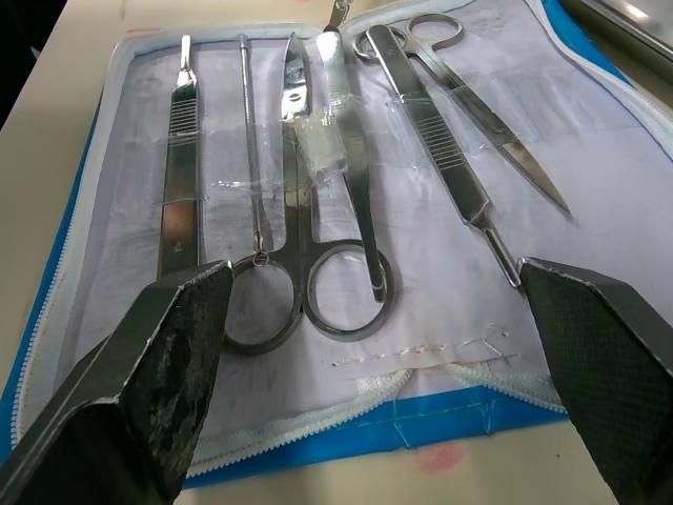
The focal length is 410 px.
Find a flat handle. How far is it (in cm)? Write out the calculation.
Position in the image: (179, 158)
Opposite edges: (166, 155), (199, 155)
Size in pixels = 199 − 166 = 33 px
Real size ≈ 1.0 cm
Distance = focal length × real size ÷ size in pixels = 410 × 1.0 ÷ 33 = 12.4 cm
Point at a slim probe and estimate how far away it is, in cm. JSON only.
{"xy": [250, 146], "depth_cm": 12.5}
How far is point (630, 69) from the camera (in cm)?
14.6
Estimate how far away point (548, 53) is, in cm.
14.5
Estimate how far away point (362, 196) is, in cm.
11.2
